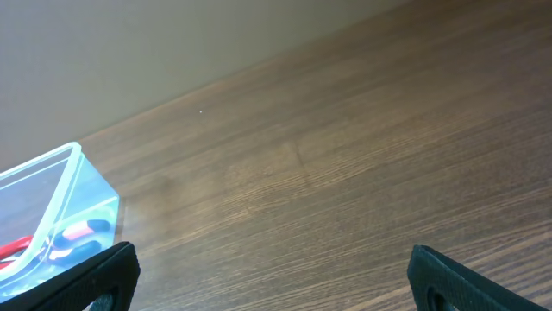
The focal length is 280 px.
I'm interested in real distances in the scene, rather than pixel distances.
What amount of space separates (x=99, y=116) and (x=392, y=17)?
647 millimetres

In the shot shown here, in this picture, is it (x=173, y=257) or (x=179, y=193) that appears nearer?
(x=173, y=257)

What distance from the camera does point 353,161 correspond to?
1.046ft

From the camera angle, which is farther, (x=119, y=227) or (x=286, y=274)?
(x=119, y=227)

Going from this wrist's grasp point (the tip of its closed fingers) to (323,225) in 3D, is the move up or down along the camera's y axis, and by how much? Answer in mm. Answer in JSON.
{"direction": "down", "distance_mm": 33}

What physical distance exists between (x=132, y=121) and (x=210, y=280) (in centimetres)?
44.3

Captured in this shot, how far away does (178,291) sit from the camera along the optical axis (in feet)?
0.87

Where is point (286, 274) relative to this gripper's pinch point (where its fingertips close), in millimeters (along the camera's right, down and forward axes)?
(12, 71, 152)

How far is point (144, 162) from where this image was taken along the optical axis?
453mm

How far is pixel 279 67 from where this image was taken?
1.819ft

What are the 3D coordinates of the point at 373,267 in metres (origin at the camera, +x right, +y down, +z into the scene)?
(0.082, 0.092, 0.228)

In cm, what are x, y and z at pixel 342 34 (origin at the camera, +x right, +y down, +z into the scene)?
(14.5, -25.0, 58.0)

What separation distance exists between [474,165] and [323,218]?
15.4cm

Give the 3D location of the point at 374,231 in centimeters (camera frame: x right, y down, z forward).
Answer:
(9.1, 6.9, 25.0)

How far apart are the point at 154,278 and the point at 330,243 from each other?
0.600ft

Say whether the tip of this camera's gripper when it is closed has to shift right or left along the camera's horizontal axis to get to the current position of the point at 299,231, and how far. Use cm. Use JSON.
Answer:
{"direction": "right", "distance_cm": 2.6}

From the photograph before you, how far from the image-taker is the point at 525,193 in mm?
234

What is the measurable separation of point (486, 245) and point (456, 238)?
0.02 m

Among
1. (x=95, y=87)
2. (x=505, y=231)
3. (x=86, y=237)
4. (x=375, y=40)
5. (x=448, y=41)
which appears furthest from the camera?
(x=95, y=87)

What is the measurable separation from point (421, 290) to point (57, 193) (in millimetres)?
321

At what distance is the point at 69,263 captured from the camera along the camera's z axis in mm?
328

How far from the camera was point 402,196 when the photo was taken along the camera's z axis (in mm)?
266

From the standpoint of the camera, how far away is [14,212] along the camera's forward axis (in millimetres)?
375

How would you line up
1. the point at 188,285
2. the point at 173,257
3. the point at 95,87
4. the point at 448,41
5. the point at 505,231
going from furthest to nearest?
the point at 95,87
the point at 448,41
the point at 173,257
the point at 188,285
the point at 505,231

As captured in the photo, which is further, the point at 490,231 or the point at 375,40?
the point at 375,40

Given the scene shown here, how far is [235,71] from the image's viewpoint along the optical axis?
0.61m

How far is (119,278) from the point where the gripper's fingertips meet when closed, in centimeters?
4.8
